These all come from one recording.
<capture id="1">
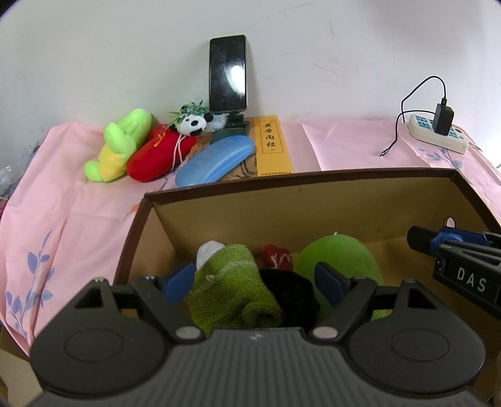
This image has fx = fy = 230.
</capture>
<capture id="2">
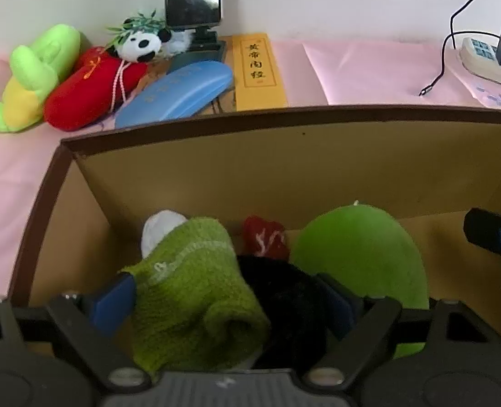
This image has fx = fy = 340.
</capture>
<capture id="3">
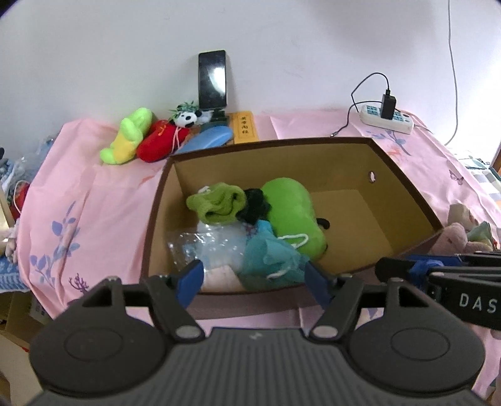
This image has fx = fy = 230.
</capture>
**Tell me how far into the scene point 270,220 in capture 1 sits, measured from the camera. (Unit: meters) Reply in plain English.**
Maybe 0.21 m.

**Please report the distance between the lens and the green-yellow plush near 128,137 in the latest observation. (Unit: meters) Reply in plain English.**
It's roughly 0.47 m from the lens.

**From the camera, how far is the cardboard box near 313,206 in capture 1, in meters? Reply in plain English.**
Its depth is about 0.21 m.

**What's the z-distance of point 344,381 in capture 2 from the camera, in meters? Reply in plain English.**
0.06 m, roughly.

